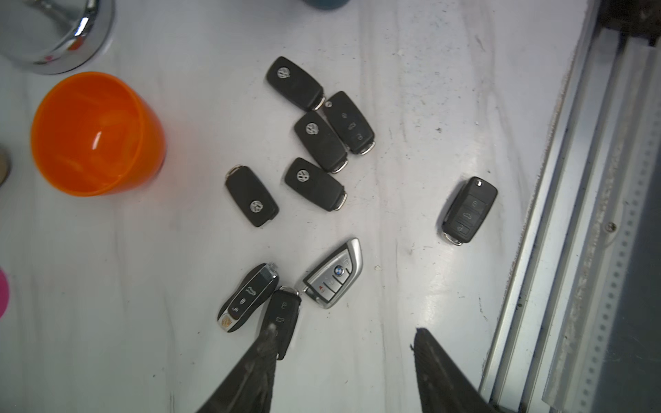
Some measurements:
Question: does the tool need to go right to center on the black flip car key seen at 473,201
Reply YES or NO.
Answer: YES.

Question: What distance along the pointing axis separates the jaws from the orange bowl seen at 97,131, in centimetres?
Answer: I'd say 19.7 cm.

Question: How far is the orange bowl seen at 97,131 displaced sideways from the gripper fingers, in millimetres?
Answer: Close to 263 mm to the left.

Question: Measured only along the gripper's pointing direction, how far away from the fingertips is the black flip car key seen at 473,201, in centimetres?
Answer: The black flip car key seen at 473,201 is 15.1 cm ahead.

